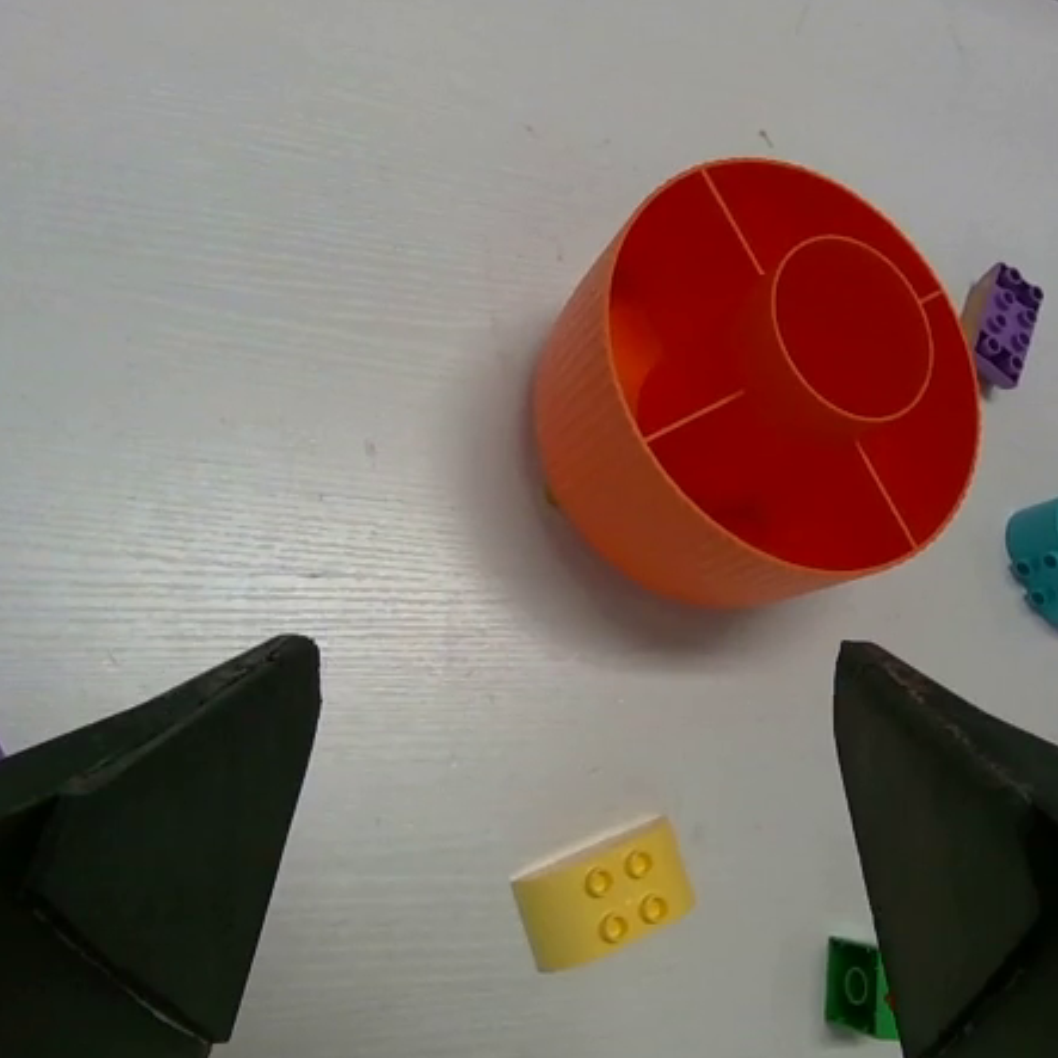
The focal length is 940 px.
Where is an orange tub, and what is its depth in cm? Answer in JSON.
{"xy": [758, 392], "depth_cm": 29.2}
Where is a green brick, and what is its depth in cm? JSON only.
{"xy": [853, 970], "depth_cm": 36.1}
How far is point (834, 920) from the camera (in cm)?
37.6
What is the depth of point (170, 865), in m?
0.10
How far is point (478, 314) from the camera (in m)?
0.37
